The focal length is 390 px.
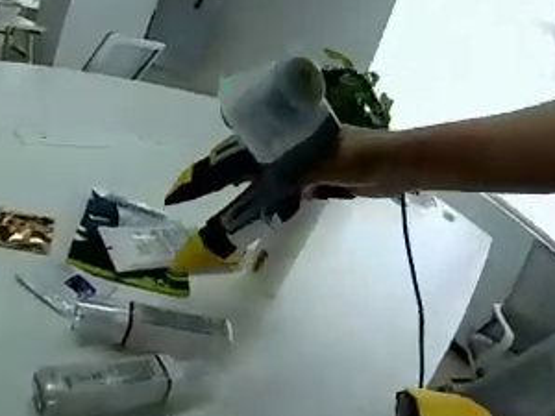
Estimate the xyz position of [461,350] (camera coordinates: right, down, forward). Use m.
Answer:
(1.280, 0.895, 2.277)

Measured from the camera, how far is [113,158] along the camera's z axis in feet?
1.850

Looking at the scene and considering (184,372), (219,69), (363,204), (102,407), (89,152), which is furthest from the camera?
(219,69)

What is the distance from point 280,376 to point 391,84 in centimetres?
263.2

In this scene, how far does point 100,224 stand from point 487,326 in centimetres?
176.0

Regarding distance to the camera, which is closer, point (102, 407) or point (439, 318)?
point (102, 407)

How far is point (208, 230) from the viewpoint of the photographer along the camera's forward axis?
1.055ft

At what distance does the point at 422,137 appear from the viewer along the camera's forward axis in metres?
0.286

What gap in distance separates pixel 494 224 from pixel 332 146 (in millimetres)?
2370

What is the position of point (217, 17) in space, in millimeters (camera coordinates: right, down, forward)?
(-472, -1776, 3313)

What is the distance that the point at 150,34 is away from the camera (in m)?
3.648

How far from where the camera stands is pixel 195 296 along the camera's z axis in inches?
14.22

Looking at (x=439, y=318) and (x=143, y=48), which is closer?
(x=439, y=318)

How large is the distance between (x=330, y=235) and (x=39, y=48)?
2.964 m

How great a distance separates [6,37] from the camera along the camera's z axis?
8.722ft

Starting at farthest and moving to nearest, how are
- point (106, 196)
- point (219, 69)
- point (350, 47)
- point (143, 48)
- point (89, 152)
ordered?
1. point (219, 69)
2. point (350, 47)
3. point (143, 48)
4. point (89, 152)
5. point (106, 196)

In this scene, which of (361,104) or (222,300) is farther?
(361,104)

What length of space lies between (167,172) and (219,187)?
0.257 meters

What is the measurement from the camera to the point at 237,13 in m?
3.195

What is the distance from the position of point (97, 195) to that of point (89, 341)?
22.5 centimetres

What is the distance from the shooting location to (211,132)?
973mm

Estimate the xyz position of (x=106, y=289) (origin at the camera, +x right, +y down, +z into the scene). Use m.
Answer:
(-0.145, 0.071, 0.308)

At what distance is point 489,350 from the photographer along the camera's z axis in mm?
1424
